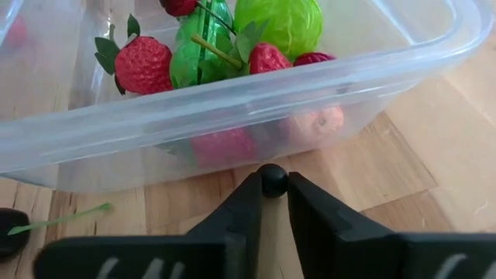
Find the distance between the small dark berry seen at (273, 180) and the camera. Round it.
0.11 m
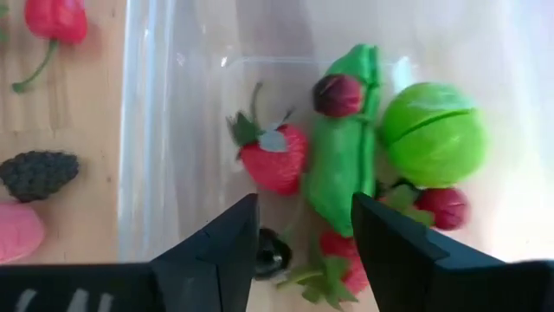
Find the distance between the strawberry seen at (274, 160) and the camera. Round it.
0.12 m
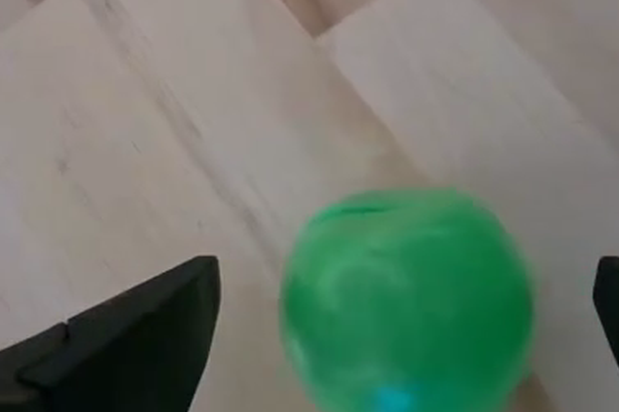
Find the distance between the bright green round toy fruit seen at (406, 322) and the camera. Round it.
0.09 m
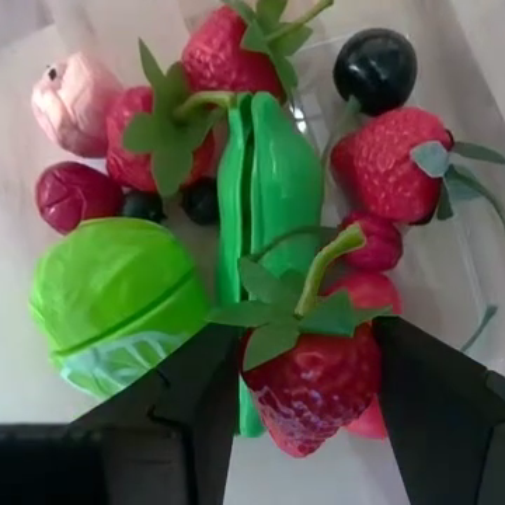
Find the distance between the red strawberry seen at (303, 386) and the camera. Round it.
0.09 m
